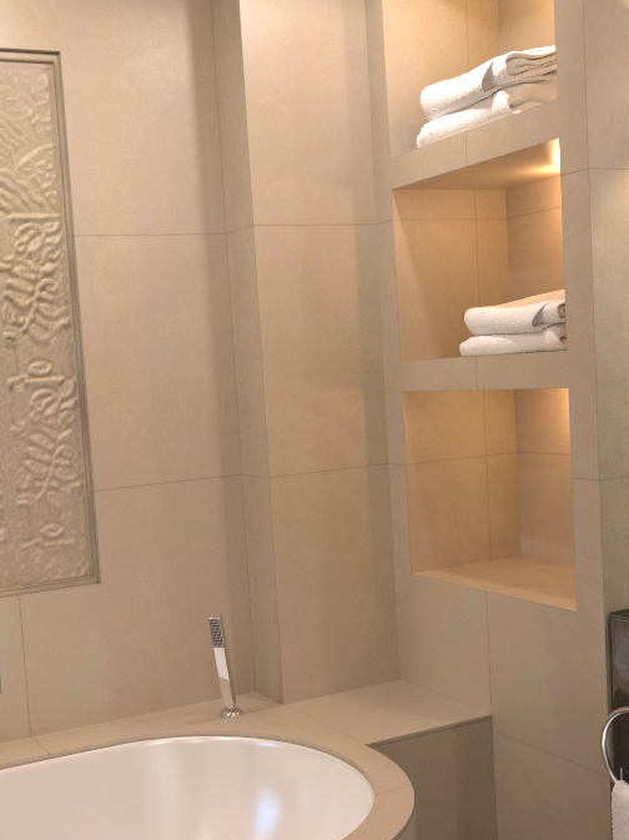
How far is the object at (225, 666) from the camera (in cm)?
280.9
